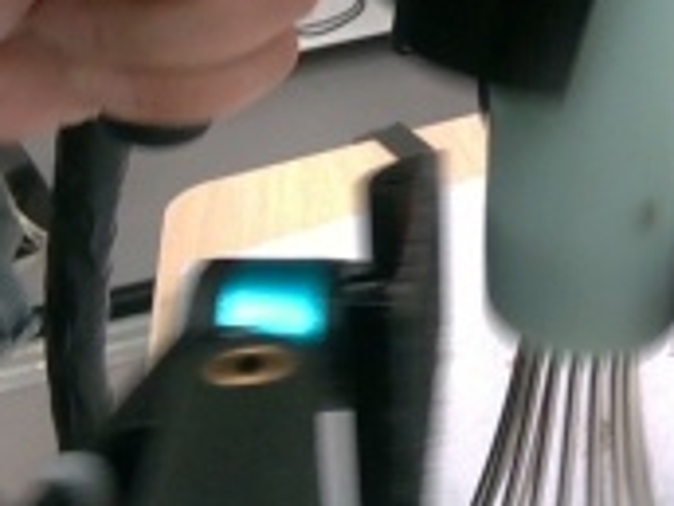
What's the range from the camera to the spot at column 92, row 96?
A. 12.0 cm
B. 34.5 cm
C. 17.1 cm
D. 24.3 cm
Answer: C
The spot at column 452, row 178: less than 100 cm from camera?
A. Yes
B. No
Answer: A
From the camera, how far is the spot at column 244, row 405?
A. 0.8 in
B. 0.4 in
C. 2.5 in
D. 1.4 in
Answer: C
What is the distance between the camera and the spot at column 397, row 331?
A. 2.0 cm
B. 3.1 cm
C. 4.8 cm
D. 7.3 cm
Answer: D
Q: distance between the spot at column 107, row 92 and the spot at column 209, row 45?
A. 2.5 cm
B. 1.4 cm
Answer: A
